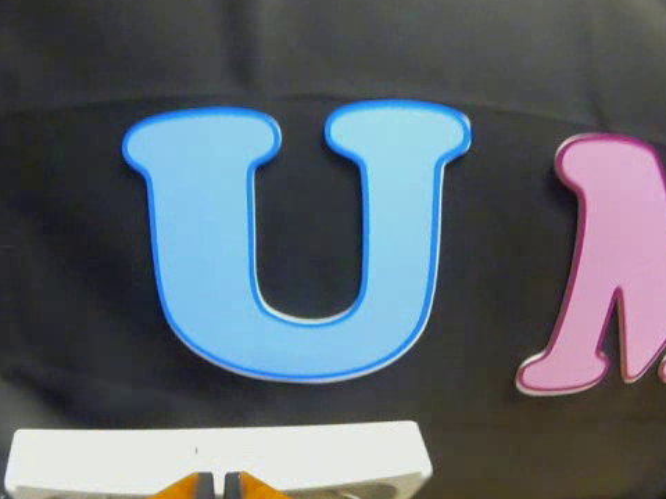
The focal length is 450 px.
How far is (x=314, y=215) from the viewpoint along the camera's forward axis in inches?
16.77

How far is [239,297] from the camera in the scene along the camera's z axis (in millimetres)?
448

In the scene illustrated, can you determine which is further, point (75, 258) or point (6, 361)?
point (6, 361)

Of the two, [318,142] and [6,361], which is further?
[6,361]

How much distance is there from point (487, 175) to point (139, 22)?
408 mm

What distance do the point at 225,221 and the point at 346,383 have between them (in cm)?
23.4

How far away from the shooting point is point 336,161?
0.415 meters

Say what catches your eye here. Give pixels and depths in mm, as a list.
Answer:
- raised rice cooker lid (218, 459): 153 mm

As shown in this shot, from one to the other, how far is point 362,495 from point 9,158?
1.868 feet

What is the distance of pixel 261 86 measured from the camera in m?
0.407

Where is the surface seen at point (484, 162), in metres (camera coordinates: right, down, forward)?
(0.147, -0.093, 0.399)

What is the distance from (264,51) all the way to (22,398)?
0.656 meters

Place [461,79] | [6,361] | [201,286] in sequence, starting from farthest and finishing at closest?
[6,361] → [201,286] → [461,79]

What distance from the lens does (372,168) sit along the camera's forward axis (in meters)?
0.407

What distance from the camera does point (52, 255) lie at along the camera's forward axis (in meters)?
0.472

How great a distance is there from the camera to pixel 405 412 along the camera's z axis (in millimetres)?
463

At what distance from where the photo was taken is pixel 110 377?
1.655 ft

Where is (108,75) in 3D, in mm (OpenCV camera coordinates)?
(-236, -229, 416)
